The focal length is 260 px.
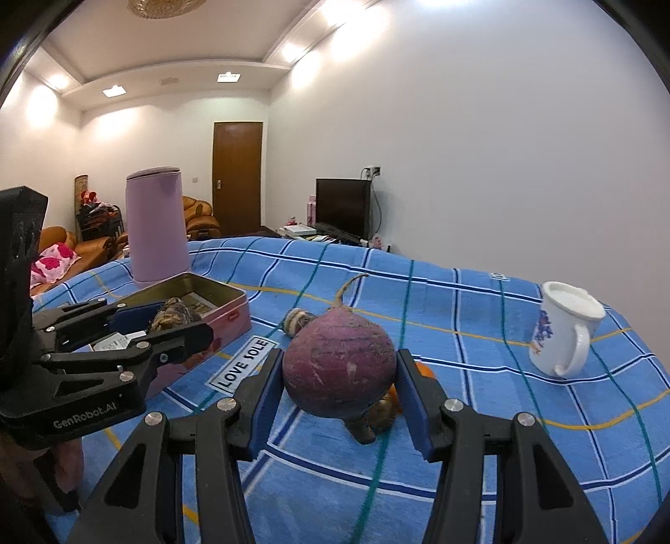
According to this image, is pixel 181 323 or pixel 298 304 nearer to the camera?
pixel 181 323

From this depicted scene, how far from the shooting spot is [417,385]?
0.09 metres

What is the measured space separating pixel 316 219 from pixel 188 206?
7.580 ft

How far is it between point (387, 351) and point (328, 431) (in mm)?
121

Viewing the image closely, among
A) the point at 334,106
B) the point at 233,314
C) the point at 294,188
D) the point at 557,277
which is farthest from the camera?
the point at 294,188

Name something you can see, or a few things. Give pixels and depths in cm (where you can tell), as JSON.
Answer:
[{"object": "mug", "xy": [563, 329]}, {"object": "round purple turnip", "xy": [339, 368], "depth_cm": 9.0}]

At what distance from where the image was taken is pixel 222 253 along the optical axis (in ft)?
1.61

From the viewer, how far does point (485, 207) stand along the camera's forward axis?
1.14 metres

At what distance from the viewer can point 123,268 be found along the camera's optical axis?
17.07 inches

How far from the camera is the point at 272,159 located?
3627 millimetres

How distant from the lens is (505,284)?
1.145 ft

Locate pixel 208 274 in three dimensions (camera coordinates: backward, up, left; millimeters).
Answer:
(-470, 28, 259)

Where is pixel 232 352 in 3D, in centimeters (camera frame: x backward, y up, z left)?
(-26.4, -7.1, 11.8)

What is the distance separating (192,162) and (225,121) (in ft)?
2.96

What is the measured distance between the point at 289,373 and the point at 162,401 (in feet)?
0.60

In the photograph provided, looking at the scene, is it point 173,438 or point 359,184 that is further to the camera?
point 359,184

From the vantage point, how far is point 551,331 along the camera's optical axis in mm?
220

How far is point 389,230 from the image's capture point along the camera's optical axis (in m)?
1.79
